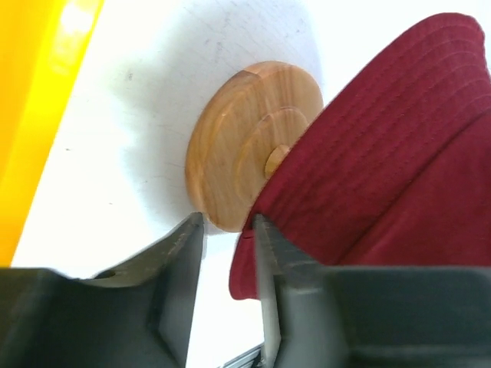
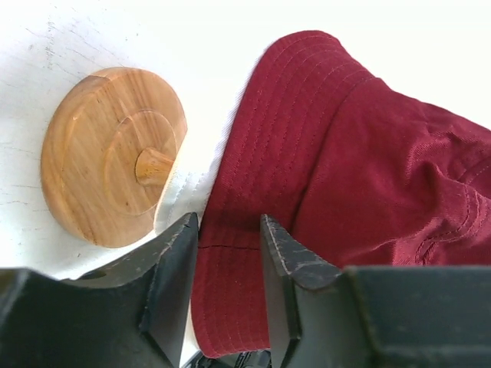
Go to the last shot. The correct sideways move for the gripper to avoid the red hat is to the left.
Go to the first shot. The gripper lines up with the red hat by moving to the right.
